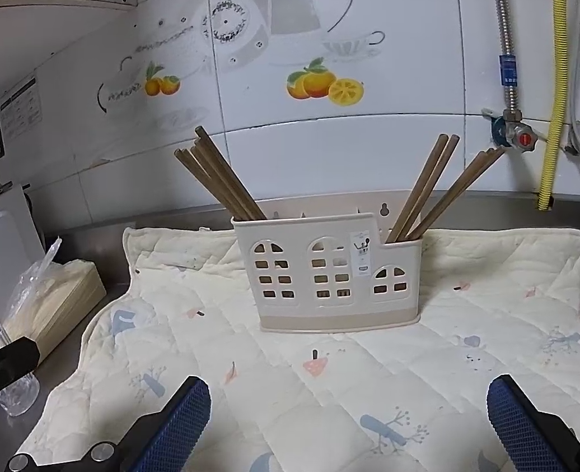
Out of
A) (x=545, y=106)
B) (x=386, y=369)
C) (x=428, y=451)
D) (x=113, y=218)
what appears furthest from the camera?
(x=113, y=218)

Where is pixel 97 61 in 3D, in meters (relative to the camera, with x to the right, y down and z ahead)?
(-0.339, -0.306, 0.471)

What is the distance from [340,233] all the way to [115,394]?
31.8 cm

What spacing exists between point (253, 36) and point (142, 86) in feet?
0.63

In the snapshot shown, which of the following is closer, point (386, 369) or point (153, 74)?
point (386, 369)

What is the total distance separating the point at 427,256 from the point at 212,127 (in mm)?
358

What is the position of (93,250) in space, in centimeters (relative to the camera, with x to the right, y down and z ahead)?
(-39.4, 1.6, 60.7)

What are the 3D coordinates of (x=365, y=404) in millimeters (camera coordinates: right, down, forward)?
(65, 152, 281)

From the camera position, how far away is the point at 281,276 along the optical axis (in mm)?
368

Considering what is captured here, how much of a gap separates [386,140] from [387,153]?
1.9 cm

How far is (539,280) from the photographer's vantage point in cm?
38.1

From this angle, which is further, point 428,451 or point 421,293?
point 421,293

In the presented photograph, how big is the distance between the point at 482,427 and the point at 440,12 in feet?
1.55

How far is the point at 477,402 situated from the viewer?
0.816 ft

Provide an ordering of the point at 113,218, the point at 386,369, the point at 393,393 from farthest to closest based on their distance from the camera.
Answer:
the point at 113,218 > the point at 386,369 > the point at 393,393

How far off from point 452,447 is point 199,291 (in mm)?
406

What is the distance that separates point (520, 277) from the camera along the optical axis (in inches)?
15.45

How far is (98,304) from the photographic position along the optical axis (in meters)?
0.56

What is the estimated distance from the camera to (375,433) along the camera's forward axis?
249 mm

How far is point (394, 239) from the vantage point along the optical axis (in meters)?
0.33

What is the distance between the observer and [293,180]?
49.2cm

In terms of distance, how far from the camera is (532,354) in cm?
28.0

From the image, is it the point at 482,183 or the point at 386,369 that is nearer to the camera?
the point at 386,369
